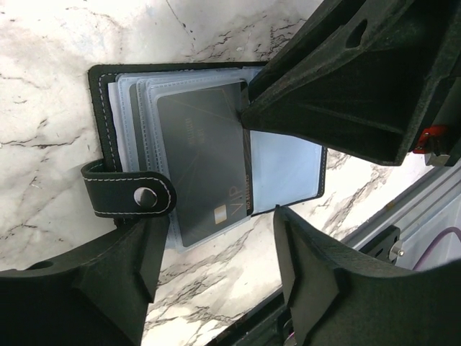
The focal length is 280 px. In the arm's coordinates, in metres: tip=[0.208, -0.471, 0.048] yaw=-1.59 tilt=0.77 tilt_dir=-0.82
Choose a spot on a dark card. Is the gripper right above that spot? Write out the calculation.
Dark card: at (205, 140)
Spot straight below the gripper: (205, 201)
Gap right in the image ~ 0.001 m
Gap up in the image ~ 0.035 m
Image right, in the arm's axes = (cos(yaw), sin(yaw)) = (cos(-1.59), sin(-1.59)) = (-0.019, -1.000)
Image up, in the arm's axes = (-sin(yaw), cos(yaw)) = (1.000, -0.019)
Move = gap right * image right + gap up * image up = 0.001 * (-0.019, -1.000) + 0.035 * (1.000, -0.019) = (0.035, -0.002) m
New position = tip + move = (0.208, -0.471) + (0.035, -0.002) = (0.243, -0.473) m
Distance to move = sqrt(0.035**2 + (-0.002)**2) = 0.035 m
Lined up (within 0.02 m)? 0.035 >= 0.02, so no
